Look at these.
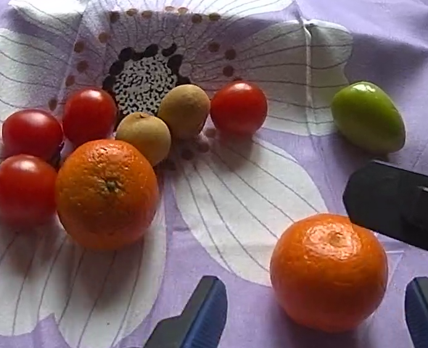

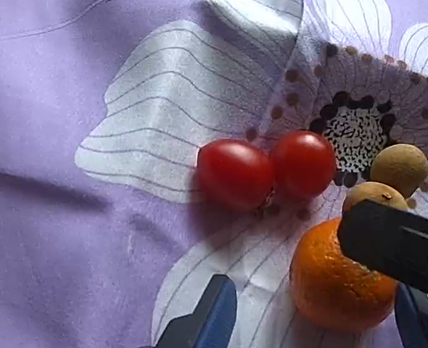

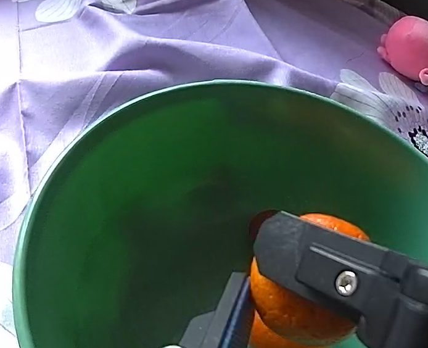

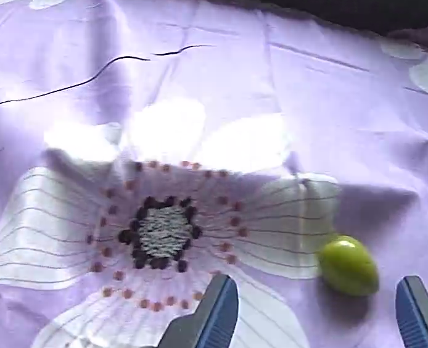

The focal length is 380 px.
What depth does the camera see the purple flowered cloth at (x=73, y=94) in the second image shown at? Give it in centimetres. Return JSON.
{"estimate_cm": 15.4}

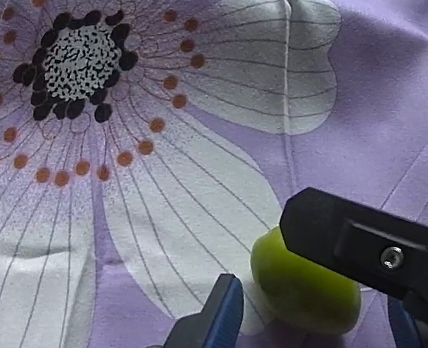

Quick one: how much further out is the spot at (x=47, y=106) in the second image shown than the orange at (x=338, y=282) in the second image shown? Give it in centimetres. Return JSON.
{"estimate_cm": 4.0}

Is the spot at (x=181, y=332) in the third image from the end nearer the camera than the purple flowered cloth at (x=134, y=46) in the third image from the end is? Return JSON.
{"estimate": true}

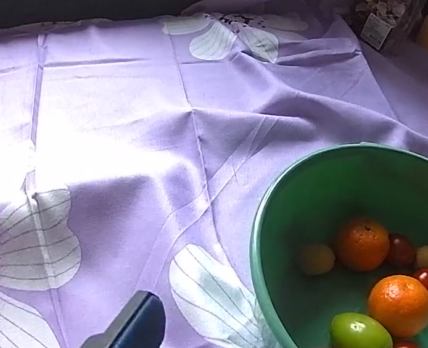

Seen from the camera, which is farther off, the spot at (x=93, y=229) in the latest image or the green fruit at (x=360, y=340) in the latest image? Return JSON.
{"estimate": "spot at (x=93, y=229) in the latest image"}

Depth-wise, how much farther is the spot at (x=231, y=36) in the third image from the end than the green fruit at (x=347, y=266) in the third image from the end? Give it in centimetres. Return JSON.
{"estimate_cm": 19.2}

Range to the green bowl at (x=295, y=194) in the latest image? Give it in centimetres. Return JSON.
{"estimate_cm": 24.6}

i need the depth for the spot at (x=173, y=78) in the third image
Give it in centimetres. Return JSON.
{"estimate_cm": 30.0}

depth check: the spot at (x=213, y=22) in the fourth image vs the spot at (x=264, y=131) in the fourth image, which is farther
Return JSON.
{"estimate": "spot at (x=213, y=22) in the fourth image"}

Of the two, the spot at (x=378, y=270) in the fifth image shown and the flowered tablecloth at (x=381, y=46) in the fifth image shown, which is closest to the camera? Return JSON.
{"estimate": "spot at (x=378, y=270) in the fifth image shown"}

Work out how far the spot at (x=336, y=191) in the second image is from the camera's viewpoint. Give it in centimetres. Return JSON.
{"estimate_cm": 16.0}

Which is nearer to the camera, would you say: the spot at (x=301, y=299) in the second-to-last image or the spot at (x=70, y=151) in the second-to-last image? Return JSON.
{"estimate": "spot at (x=301, y=299) in the second-to-last image"}

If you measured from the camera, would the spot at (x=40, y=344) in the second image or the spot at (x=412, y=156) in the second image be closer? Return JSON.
{"estimate": "spot at (x=40, y=344) in the second image"}

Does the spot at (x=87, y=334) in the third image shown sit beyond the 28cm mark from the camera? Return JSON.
{"estimate": false}

